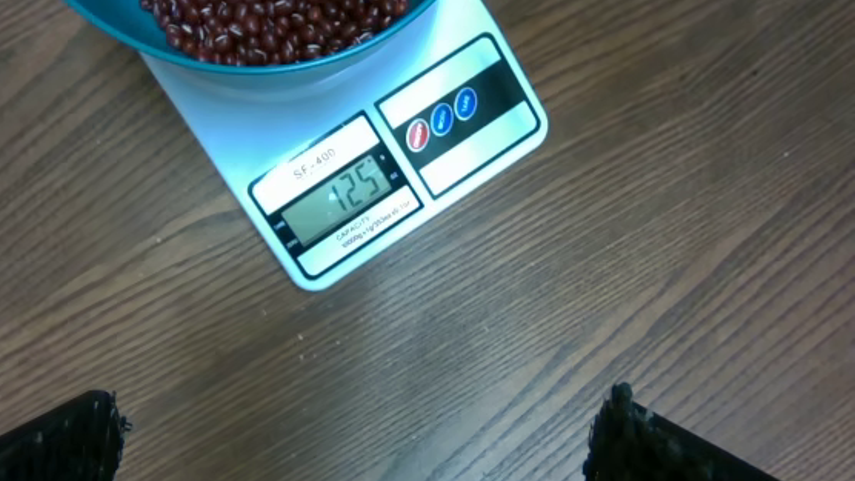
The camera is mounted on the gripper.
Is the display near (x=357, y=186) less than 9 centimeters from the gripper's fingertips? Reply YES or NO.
NO.

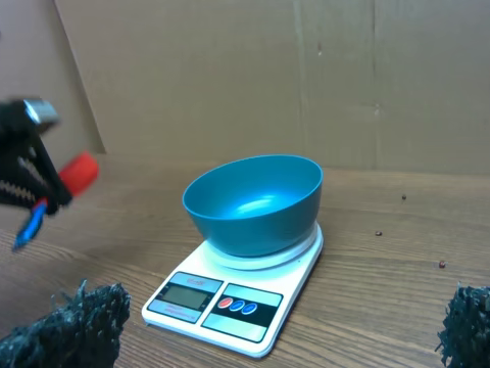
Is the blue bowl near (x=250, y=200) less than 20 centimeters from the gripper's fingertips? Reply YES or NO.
NO.

